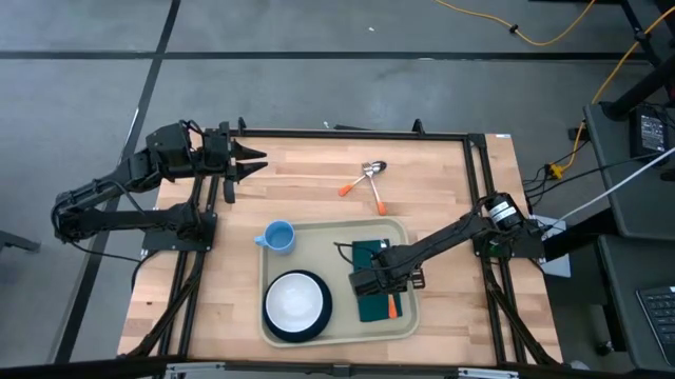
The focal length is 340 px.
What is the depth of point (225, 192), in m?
0.681
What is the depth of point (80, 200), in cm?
68.3
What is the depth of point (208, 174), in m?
0.718
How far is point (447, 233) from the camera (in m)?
0.684
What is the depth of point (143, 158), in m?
0.678
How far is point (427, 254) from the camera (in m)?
0.698
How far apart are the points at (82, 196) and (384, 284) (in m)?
0.664
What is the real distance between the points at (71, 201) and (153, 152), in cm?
22.5
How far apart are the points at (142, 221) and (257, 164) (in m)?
0.362
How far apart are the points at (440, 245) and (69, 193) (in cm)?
77.7
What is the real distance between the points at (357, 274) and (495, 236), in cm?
31.2
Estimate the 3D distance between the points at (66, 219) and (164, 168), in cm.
23.7
